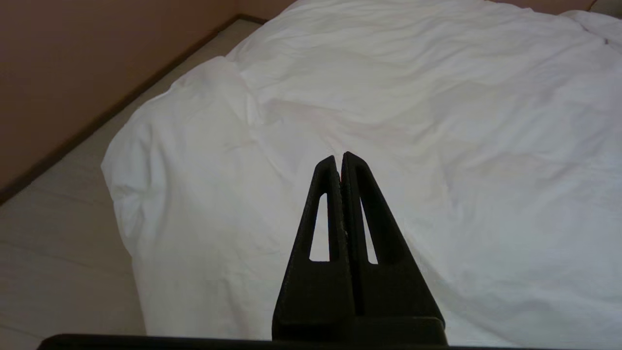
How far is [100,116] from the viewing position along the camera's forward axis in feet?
4.224

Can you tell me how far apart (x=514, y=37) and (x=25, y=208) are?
1701 millimetres

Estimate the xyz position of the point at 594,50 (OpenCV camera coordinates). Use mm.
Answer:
(1010, -467, 1128)

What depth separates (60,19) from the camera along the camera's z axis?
101.4 cm

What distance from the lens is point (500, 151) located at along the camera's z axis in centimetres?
56.1

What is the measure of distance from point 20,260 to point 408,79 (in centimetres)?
113.6

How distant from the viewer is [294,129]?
18.56 inches

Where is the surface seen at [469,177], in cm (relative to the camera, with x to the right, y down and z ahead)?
(24.5, -0.4, 49.2)

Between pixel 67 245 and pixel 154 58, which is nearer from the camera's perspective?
pixel 67 245

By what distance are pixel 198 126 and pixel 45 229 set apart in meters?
0.852

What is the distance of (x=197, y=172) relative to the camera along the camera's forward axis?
394mm

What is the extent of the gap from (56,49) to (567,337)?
4.855 feet

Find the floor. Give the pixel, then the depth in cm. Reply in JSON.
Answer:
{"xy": [59, 253], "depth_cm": 89.9}

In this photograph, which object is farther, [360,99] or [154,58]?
[154,58]

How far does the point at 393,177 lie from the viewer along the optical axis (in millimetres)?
451

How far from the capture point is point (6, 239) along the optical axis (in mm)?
902

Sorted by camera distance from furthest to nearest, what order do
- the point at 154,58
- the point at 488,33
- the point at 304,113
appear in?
the point at 154,58 → the point at 488,33 → the point at 304,113

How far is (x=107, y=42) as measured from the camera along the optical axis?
4.021 ft
